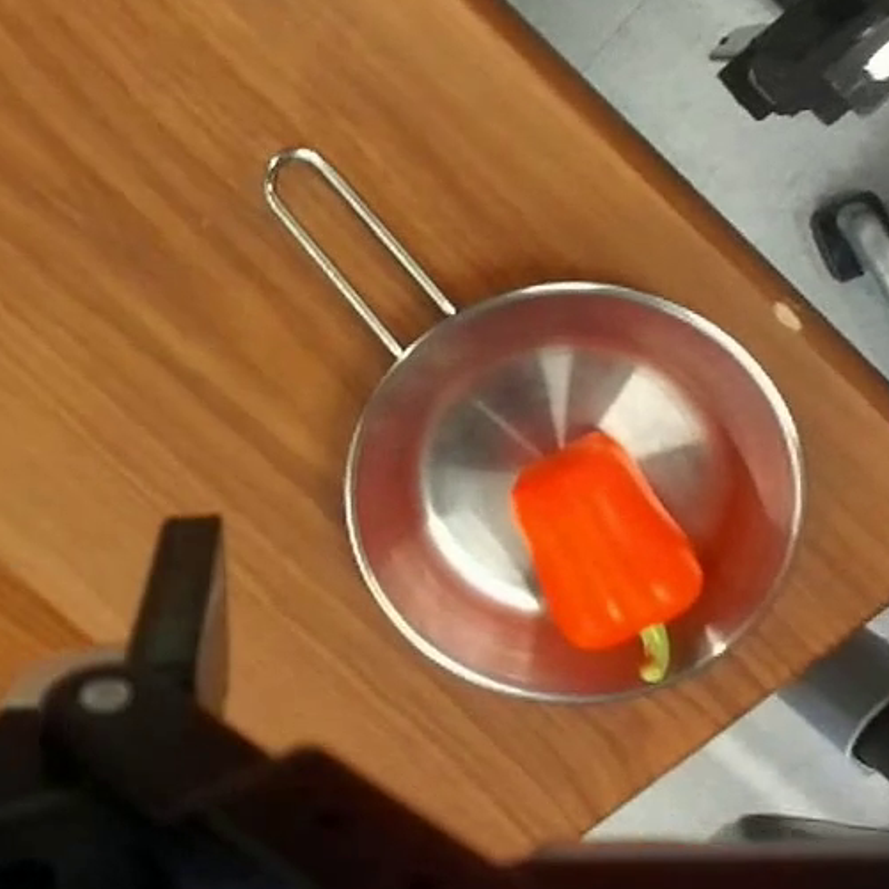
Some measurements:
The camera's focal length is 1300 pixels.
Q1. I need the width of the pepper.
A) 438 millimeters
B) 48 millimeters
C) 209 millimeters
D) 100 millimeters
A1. B

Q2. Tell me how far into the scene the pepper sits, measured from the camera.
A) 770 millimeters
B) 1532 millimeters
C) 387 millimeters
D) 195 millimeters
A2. C

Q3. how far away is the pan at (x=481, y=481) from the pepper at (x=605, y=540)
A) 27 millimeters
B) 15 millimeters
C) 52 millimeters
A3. C

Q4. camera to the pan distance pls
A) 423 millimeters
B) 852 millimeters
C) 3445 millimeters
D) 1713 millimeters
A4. A

